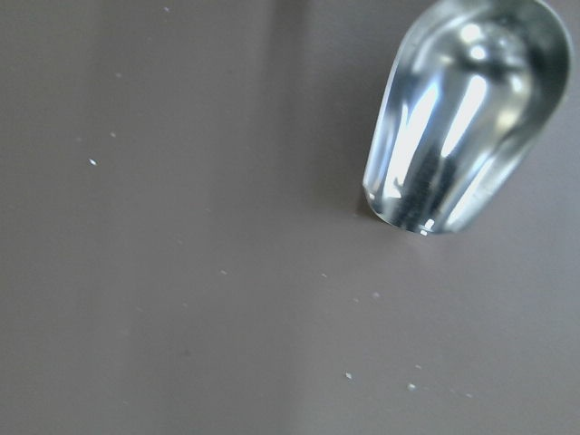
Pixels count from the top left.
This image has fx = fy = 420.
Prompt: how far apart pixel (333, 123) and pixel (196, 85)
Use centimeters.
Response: 9.8

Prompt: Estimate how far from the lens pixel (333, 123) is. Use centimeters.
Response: 28.2

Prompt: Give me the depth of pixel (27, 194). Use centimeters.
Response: 28.9

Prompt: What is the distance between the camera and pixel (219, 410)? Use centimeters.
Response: 27.5

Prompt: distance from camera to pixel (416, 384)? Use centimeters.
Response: 27.1

